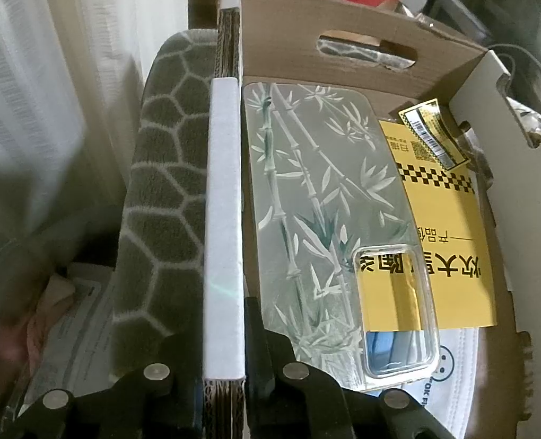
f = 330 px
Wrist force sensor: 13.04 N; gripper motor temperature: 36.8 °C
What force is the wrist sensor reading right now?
13.04 N
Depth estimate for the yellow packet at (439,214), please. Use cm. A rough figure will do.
roughly 17cm
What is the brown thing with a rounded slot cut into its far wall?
It is an open cardboard box with a hand hole in its side.
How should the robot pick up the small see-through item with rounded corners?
Grip it gently by its opposite edges, so the clear plastic doesn't crack or slip.
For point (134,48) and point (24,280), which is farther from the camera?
point (24,280)
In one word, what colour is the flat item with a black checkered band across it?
Yellow.
